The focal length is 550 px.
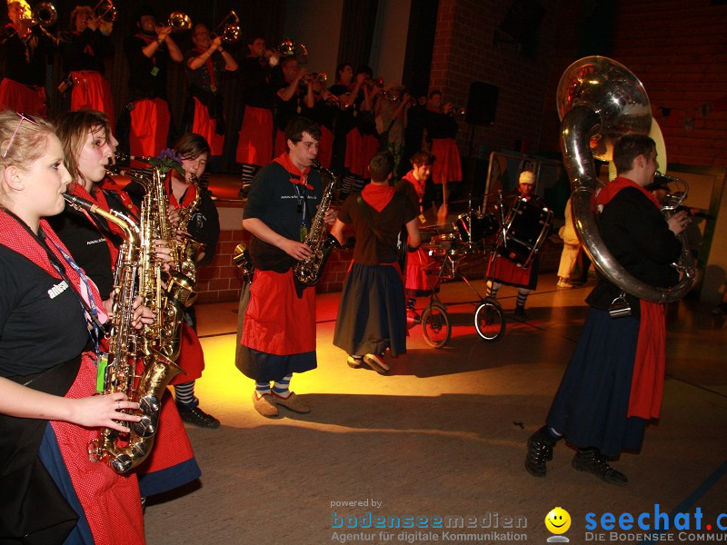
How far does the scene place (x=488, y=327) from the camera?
628cm

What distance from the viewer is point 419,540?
2.83 metres

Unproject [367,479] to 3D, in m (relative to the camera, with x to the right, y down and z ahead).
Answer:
(0.02, 1.22, 3.27)

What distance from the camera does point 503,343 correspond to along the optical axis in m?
6.17

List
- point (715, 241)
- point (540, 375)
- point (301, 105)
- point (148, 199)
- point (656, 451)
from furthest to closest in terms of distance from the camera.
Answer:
point (715, 241) → point (301, 105) → point (540, 375) → point (656, 451) → point (148, 199)

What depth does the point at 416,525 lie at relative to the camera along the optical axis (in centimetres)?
292

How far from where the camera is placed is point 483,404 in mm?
4520

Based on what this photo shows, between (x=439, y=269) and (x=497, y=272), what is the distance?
122cm

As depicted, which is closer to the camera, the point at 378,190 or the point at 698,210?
the point at 378,190

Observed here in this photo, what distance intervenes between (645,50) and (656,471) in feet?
31.6

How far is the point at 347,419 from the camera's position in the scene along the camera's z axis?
4.00 meters

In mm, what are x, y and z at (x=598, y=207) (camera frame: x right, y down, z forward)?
(1391, -385, 3311)

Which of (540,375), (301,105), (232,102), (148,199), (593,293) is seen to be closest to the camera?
(148,199)

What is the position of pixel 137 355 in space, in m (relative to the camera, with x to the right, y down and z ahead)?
(-0.81, 0.30, 1.94)

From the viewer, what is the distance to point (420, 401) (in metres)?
4.44

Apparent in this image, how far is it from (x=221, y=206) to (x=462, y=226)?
2727 mm

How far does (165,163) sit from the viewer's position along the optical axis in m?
3.01

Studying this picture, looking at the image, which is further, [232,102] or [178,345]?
[232,102]

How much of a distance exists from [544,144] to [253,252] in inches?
409

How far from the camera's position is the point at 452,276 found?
5.80 metres

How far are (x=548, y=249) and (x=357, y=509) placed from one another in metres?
8.67

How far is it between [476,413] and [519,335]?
2.43 m

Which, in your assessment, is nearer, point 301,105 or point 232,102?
point 301,105
